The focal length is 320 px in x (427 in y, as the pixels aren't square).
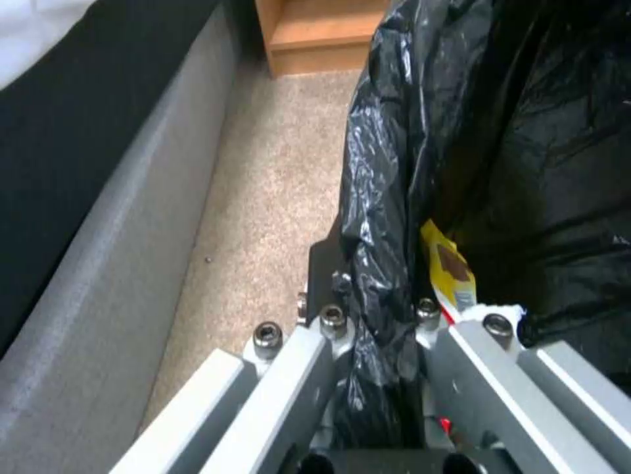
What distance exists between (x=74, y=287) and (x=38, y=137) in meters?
0.118

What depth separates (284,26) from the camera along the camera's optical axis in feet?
2.580

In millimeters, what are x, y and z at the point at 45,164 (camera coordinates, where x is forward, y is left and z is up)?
(315, 267, 54)

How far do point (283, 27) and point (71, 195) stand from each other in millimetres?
598

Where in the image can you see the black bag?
(388, 171)

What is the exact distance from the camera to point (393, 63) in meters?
0.108

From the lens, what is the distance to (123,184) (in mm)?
404

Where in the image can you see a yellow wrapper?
(450, 266)

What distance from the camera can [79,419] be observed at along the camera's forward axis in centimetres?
34.4

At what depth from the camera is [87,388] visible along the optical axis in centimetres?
35.1

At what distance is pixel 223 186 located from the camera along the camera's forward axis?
639 mm

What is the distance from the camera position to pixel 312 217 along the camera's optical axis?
0.565 meters

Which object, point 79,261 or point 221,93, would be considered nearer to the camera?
point 79,261

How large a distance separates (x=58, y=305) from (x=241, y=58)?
2.170 ft

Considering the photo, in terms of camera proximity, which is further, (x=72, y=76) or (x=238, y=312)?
(x=238, y=312)

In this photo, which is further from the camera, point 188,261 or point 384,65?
point 188,261

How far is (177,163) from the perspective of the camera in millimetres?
515

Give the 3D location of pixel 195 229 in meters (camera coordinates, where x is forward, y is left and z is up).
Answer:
(0.582, 0.214, 0.011)

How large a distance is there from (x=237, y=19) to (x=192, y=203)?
1.391 feet
